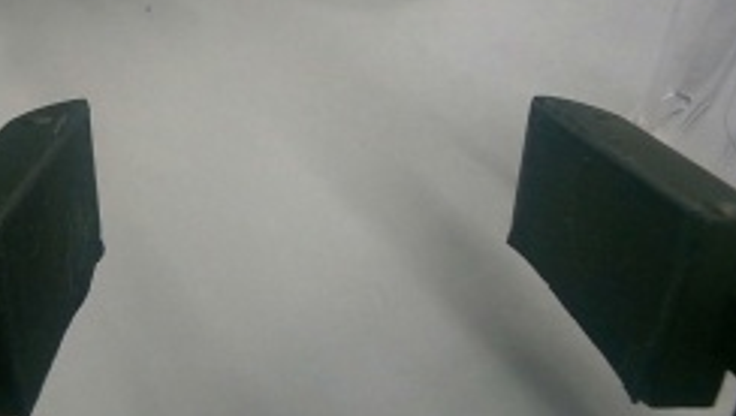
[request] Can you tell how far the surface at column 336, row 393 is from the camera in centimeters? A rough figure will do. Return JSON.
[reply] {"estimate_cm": 14}
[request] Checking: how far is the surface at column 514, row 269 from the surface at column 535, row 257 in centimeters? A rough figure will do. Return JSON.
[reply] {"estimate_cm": 4}
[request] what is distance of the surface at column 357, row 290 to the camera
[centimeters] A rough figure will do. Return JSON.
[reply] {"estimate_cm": 15}
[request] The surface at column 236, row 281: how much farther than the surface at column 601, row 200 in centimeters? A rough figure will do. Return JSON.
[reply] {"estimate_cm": 6}
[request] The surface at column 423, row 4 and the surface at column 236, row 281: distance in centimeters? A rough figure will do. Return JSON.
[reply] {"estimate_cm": 8}
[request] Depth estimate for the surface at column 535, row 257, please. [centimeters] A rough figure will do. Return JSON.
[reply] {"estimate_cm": 10}
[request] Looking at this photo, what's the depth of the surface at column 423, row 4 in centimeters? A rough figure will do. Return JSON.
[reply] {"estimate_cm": 16}
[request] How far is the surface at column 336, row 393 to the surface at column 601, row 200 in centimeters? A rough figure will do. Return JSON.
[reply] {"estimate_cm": 8}
